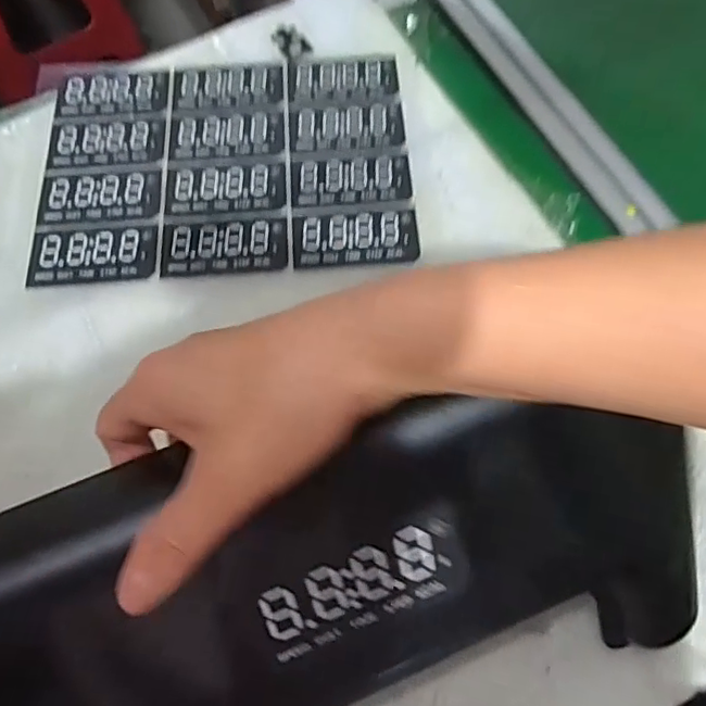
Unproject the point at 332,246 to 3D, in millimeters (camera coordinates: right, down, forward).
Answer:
(-15, -78, 461)

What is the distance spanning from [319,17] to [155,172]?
0.691 ft

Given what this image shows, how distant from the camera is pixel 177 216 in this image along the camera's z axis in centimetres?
47.3

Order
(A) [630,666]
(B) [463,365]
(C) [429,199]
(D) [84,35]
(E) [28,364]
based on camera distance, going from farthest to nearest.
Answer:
1. (D) [84,35]
2. (C) [429,199]
3. (E) [28,364]
4. (A) [630,666]
5. (B) [463,365]

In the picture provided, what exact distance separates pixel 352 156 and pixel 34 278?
0.827 ft

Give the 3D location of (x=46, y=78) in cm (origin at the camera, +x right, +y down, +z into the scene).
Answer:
(-25.7, -23.0, 53.1)

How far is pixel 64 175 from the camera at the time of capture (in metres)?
0.490

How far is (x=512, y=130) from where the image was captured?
51.1cm

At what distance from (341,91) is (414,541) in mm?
399

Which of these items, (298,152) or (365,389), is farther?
(298,152)

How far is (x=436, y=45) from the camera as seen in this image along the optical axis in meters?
0.553

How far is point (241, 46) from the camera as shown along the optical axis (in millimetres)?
550

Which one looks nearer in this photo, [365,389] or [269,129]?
[365,389]

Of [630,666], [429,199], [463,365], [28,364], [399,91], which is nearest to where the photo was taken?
[463,365]

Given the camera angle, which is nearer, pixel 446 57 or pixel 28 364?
pixel 28 364

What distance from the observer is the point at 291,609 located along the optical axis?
0.250 metres

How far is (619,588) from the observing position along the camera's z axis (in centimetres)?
31.2

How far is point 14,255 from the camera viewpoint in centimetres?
45.9

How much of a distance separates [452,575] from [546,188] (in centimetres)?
33.1

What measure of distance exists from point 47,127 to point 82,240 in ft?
0.393

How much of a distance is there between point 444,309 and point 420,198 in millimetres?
303

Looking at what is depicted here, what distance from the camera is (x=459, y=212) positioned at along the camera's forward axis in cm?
47.1

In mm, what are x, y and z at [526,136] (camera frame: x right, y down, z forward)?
(139, -174, 508)
